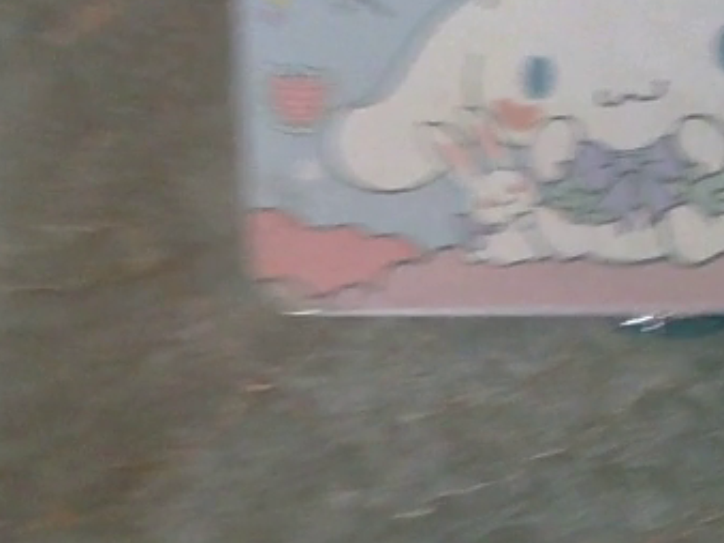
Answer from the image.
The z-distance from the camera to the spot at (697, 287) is 153 millimetres.
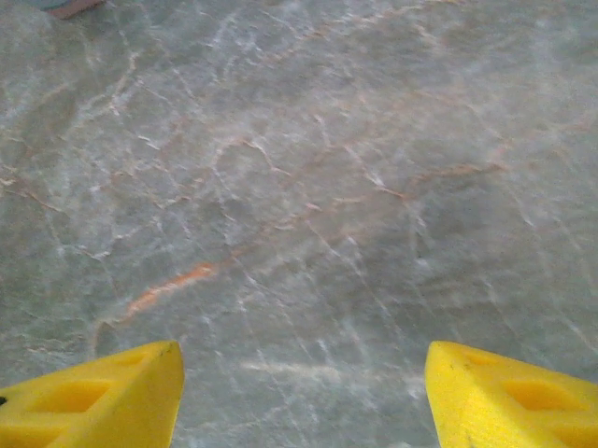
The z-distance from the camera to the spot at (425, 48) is 117 millimetres.
